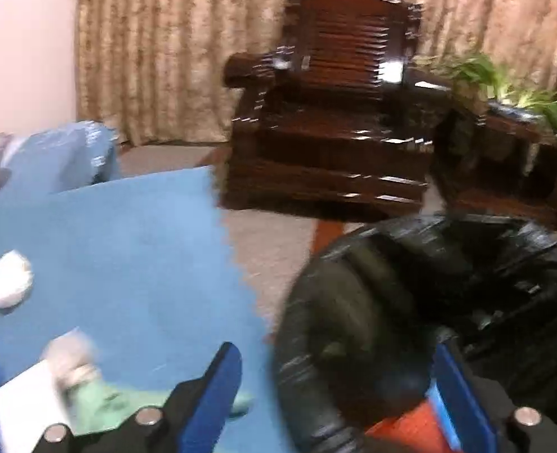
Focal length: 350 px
Of pixel (148, 106) and pixel (525, 122), the one nearer the lens is pixel (525, 122).
Pixel (394, 226) is at a depth of 34 cm.
The range from the camera to pixel (341, 52) is 161 cm.
In the comparison between pixel (124, 396) and pixel (451, 377), the closer to the camera is pixel (451, 377).
Seen from the camera, pixel (159, 141) lies at a depth of 229 cm.
Between pixel (148, 106) and pixel (341, 52), the distance is 132 cm.
